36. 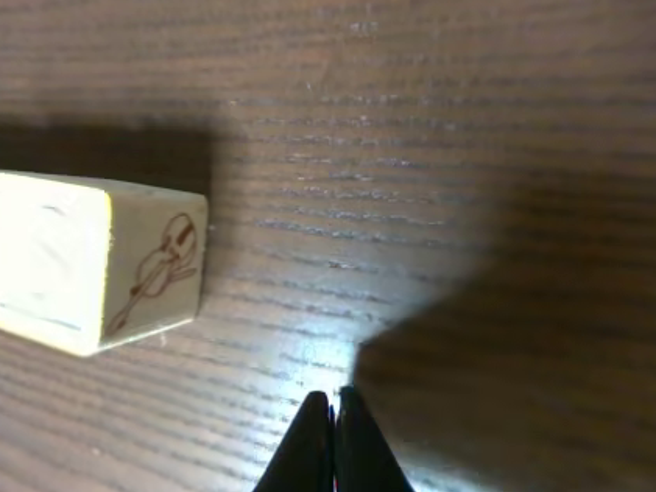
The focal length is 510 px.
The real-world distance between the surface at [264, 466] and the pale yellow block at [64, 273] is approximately 6.0 cm.
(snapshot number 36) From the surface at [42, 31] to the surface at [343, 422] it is 12.3 cm.
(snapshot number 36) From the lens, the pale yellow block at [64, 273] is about 9.0 cm away.
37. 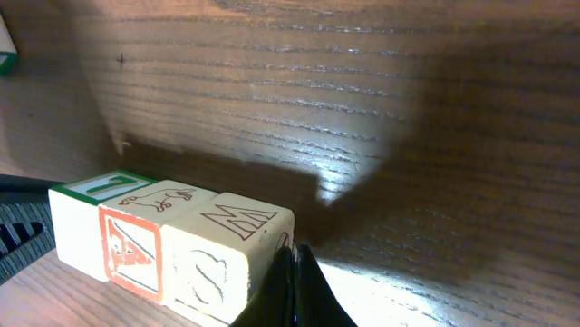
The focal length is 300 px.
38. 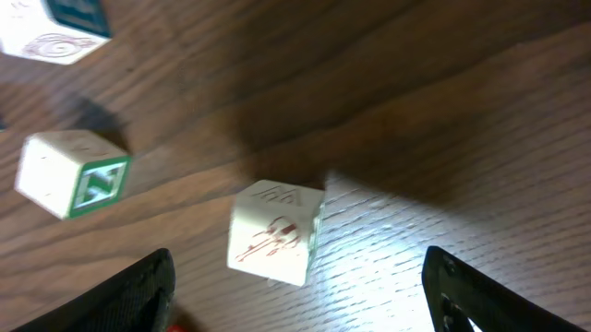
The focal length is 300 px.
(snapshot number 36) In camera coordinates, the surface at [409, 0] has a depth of 9.6 cm.
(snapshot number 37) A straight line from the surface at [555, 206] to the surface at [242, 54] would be 9.5 cm long.
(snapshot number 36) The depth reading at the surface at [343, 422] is 7.8 cm.
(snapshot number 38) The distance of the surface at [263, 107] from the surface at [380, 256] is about 8.4 cm.
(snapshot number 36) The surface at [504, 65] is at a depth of 9.0 cm.
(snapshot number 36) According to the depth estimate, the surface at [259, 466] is 11.3 cm from the camera.
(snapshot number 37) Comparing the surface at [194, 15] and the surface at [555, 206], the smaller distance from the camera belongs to the surface at [555, 206].
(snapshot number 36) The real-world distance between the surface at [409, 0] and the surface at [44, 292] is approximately 8.7 cm.
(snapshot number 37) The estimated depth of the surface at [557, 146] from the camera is 6.7 cm.
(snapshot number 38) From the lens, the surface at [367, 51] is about 12.0 cm away.
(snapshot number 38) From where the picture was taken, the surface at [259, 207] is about 11.1 cm away.
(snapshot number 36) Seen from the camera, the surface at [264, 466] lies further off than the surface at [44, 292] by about 2.1 cm.
